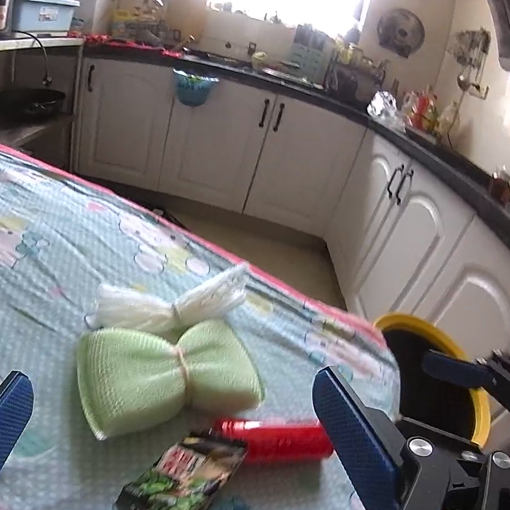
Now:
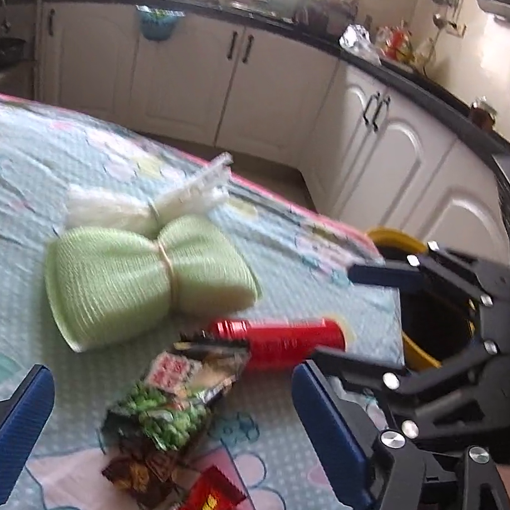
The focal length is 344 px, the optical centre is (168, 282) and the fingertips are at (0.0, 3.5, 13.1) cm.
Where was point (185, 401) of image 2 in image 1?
[188, 489]
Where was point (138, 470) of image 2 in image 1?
out of view
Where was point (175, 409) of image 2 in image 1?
[178, 495]
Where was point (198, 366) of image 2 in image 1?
[202, 460]
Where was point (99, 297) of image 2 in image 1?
[123, 395]
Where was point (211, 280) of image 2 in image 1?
[221, 386]
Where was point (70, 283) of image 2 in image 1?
[99, 379]
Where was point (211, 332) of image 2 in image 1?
[216, 431]
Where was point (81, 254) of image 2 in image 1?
[109, 354]
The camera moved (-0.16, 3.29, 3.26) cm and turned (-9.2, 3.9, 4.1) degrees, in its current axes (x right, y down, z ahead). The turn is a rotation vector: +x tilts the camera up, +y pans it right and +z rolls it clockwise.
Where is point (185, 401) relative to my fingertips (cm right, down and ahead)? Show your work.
Match in image 1: (188, 489)
Lens distortion: too large to triangulate
Estimated depth ≈ 15.3 cm
Right of the camera ≈ 0.8 cm
Down from the camera ≈ 5.5 cm
From the fingertips = (right, down, depth) - fingertips = (0.8, 5.5, 15.3) - (0.0, 3.5, 13.1) = (0.8, 2.0, 2.2) cm
Would the fingertips close on that exact spot? no
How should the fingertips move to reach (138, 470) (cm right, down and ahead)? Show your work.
Match in image 1: out of view, so can't triangulate
Estimated depth ≈ 14.3 cm
Right of the camera ≈ -1.4 cm
Down from the camera ≈ 8.8 cm
From the fingertips = (right, down, depth) - fingertips = (-1.4, 8.8, 14.3) - (0.0, 3.5, 13.1) = (-1.4, 5.3, 1.2) cm
Would the fingertips close on that exact spot? no
